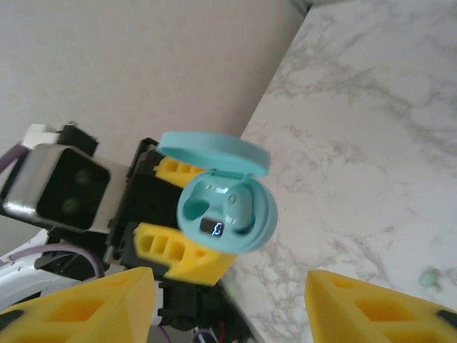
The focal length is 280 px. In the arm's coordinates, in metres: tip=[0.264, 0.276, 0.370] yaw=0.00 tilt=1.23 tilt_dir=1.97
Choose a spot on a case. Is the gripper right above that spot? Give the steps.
Case: at (227, 207)
Spot straight below the gripper: right of the picture
Error right in the picture: about -0.020 m
Error up in the picture: about 0.041 m
Picture right, in the arm's axes = (cos(yaw), sin(yaw)) = (cos(0.00), sin(0.00)) = (1.000, 0.000)
Picture up, in the arm's axes = (-sin(yaw), cos(yaw)) = (0.000, 1.000)
Move = error right * picture right + error up * picture up = -0.020 * (1.000, 0.000) + 0.041 * (0.000, 1.000) = (-0.020, 0.041) m
New position = tip + move = (0.264, 0.276) + (-0.020, 0.041) = (0.244, 0.317) m
Distance to move = sqrt((-0.020)^2 + 0.041^2) = 0.046 m
Lined up (within 0.02 m)? 0.046 >= 0.02, so no
